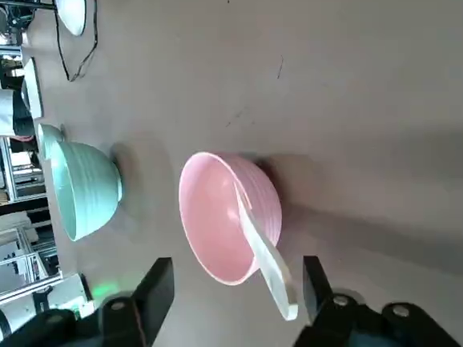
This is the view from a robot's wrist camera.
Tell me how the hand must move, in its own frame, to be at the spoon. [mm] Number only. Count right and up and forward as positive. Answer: 18, -9, 11
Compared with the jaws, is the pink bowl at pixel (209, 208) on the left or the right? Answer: left
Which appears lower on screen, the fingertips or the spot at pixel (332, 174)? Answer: the fingertips
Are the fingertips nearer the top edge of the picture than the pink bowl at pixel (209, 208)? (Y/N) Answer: N
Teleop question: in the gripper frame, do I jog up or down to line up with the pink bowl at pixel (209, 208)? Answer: down
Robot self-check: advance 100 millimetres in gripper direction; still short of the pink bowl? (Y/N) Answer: Y
